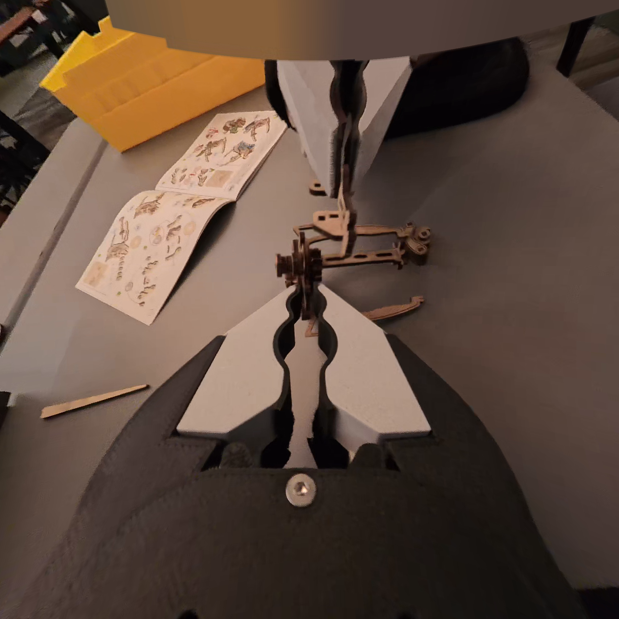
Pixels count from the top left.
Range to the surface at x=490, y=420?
It's roughly 13.0 cm from the lens.
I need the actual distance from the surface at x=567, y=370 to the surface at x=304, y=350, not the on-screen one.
Straight line: 14.0 cm.
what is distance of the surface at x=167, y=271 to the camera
About 24.8 cm.
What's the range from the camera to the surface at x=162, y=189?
Looks like 32.7 cm.
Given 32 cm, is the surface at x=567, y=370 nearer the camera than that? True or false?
True
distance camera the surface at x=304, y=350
17.7 cm.
